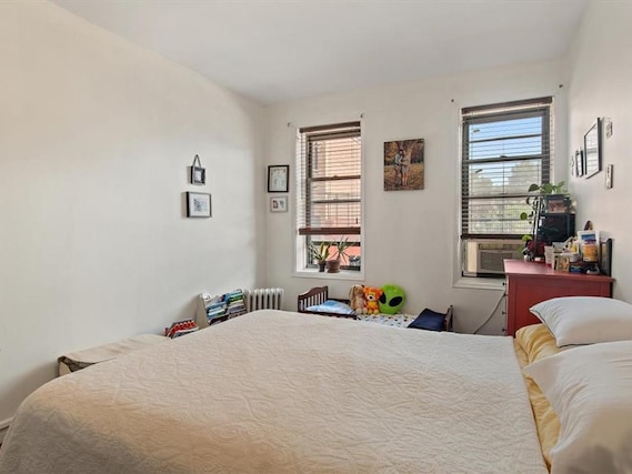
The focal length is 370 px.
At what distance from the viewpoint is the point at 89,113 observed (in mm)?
2585

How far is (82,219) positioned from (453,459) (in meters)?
2.64

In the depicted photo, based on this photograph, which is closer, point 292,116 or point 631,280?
point 631,280

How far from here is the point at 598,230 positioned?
2.19 m

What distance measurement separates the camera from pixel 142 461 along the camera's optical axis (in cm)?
98

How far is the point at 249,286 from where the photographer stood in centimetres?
416

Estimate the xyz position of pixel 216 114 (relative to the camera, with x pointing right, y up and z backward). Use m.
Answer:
(-1.00, 1.23, -3.70)

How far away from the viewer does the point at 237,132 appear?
3987mm

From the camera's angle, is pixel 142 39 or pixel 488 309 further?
pixel 488 309

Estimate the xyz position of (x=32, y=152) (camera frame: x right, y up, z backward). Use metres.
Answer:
(-1.75, 0.52, -2.27)

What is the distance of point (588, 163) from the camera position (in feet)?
7.69

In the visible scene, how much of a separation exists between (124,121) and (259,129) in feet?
5.78

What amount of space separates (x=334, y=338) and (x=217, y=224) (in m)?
2.25

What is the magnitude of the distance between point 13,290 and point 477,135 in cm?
383

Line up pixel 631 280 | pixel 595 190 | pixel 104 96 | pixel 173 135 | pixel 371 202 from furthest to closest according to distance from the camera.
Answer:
pixel 371 202, pixel 173 135, pixel 104 96, pixel 595 190, pixel 631 280

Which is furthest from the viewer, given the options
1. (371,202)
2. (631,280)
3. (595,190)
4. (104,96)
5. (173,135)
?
(371,202)

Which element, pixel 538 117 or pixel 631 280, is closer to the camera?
pixel 631 280

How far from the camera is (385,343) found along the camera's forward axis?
176 cm

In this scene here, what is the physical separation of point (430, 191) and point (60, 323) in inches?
127

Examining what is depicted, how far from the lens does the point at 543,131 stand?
131 inches

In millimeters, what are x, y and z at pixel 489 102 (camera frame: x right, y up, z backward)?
(1595, 1239, -3422)

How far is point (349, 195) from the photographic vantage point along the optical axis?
163 inches

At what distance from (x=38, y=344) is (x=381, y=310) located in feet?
9.14
